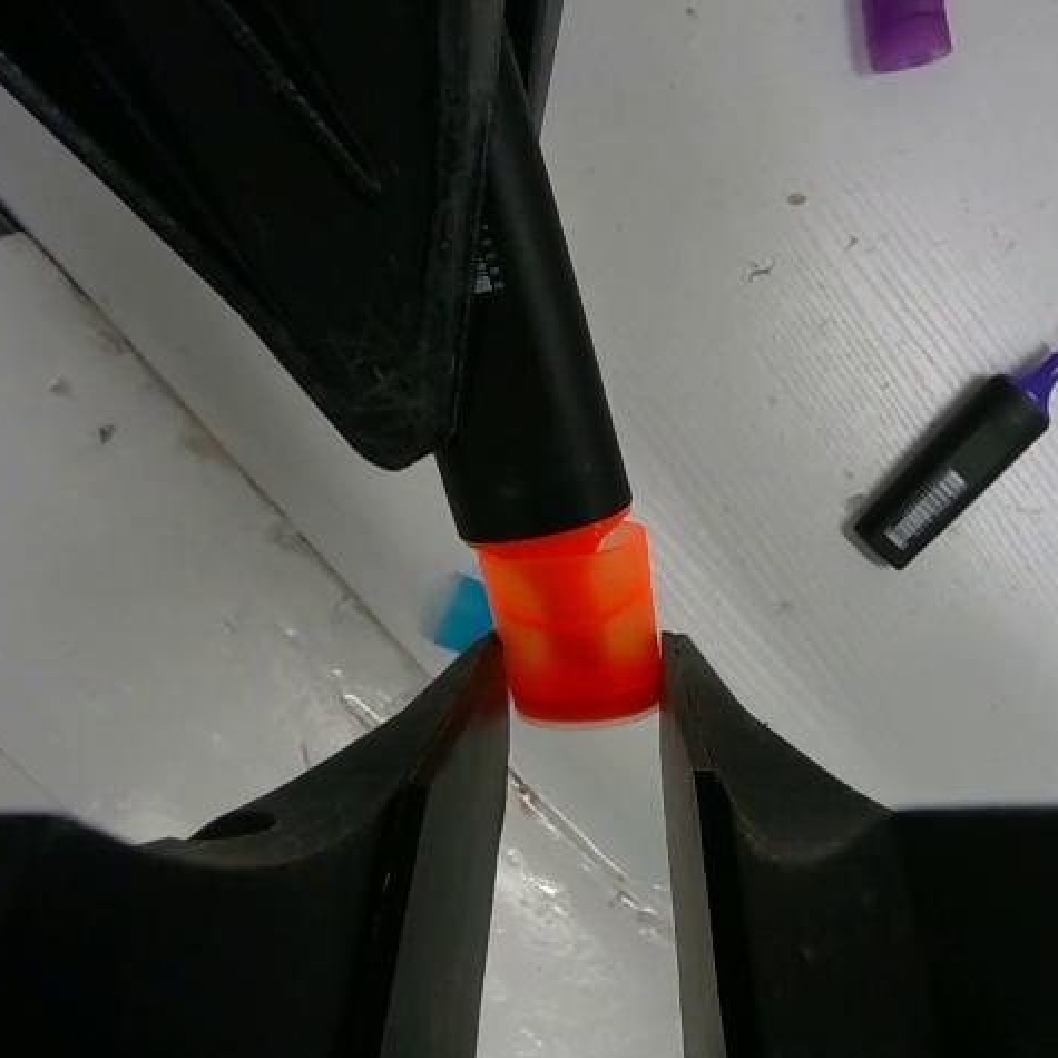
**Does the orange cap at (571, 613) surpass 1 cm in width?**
Yes

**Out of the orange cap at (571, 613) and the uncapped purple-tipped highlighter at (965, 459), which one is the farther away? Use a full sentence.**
Between the orange cap at (571, 613) and the uncapped purple-tipped highlighter at (965, 459), the one lying at greater depth is the uncapped purple-tipped highlighter.

